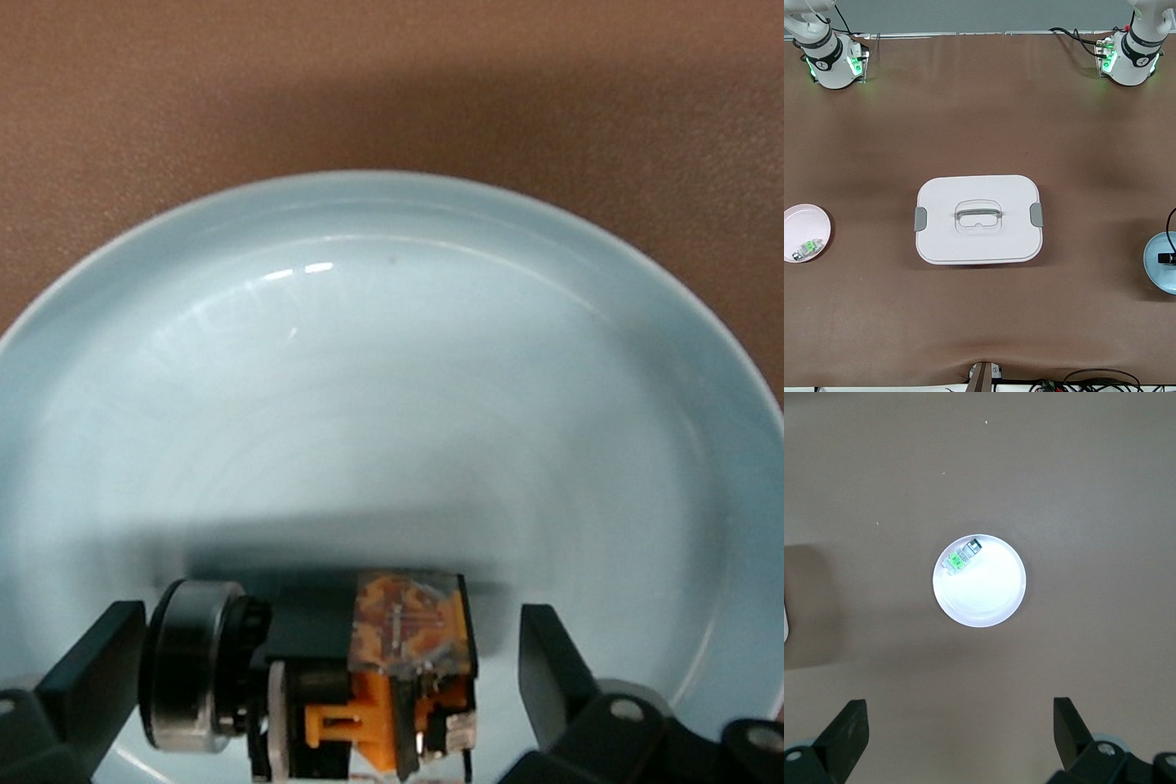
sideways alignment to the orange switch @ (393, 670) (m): right by 0.014
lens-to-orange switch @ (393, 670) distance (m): 0.118
